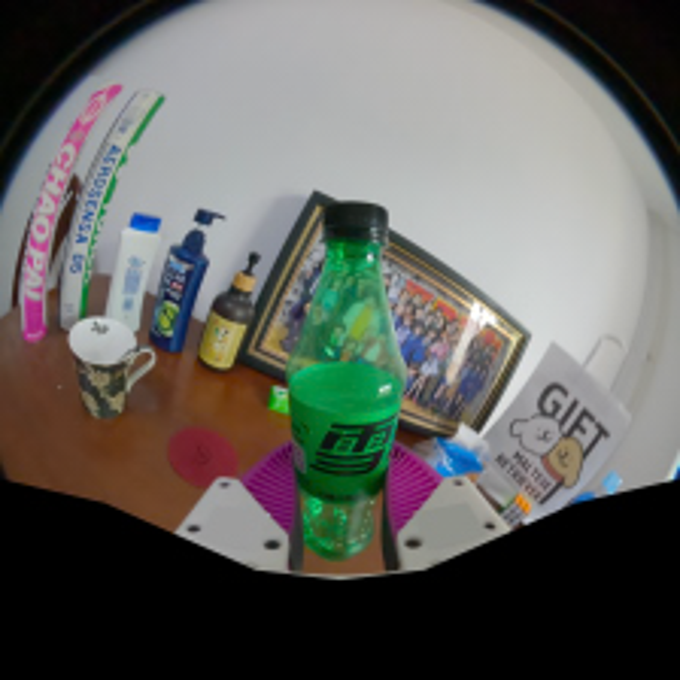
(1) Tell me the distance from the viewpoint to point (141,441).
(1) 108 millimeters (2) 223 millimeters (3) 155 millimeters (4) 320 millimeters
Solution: 2
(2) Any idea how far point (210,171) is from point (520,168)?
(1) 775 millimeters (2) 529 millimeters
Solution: 1
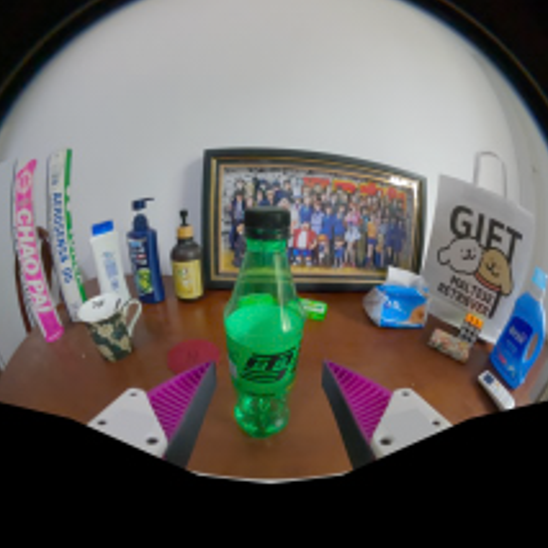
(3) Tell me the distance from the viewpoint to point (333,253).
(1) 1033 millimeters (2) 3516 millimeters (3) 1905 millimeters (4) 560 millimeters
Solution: 4
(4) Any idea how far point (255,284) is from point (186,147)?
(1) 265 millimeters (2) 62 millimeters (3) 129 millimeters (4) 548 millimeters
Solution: 4
